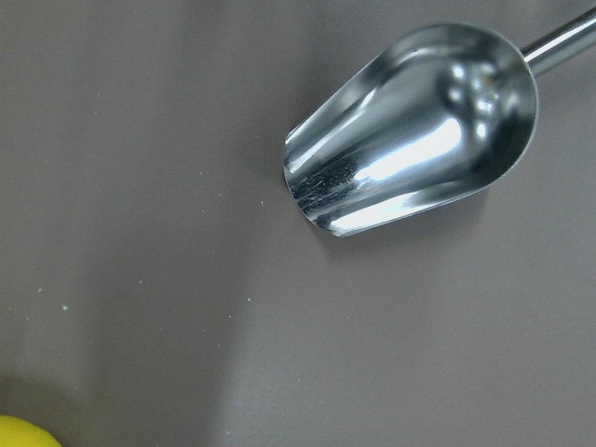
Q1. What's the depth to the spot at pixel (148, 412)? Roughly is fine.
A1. Approximately 28 centimeters.

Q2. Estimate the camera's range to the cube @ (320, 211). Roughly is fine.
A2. I don't see the cube anywhere in the frame.

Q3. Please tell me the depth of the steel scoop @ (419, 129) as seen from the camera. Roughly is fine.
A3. Approximately 26 centimeters.

